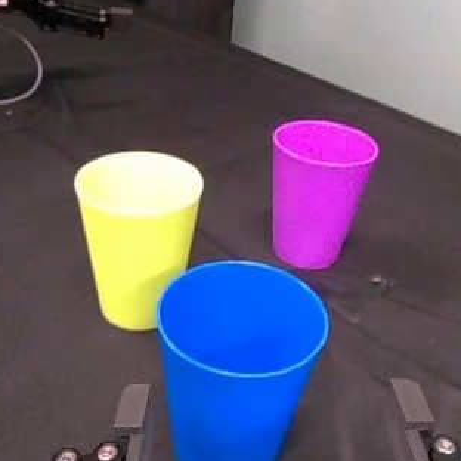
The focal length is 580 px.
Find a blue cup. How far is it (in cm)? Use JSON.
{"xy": [243, 325], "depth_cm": 25.5}
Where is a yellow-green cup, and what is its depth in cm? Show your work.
Location: (136, 195)
Edge pixels: (89, 250), (195, 227)
Span in pixels = sqrt((195 - 89)**2 + (250 - 227)**2) = 108 px
Real span ~ 5.4 cm
Depth = focal length * real span / span in pixels = 580 * 5.4 / 108 = 29.0 cm
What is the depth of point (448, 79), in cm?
86.0
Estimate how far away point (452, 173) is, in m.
0.516
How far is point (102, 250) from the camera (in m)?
0.283
